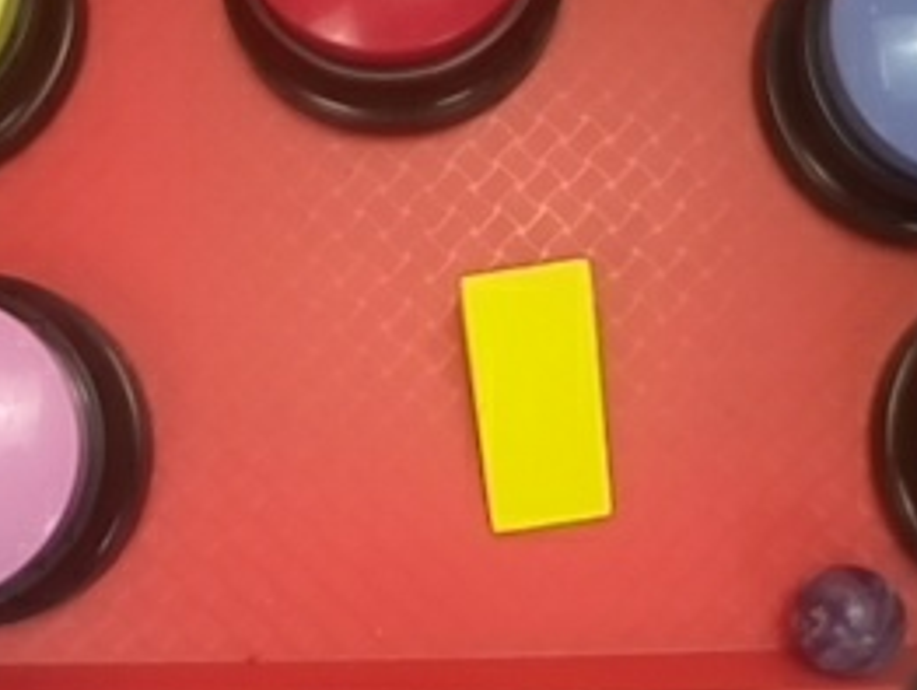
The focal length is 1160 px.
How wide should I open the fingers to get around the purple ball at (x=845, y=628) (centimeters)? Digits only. 2.5
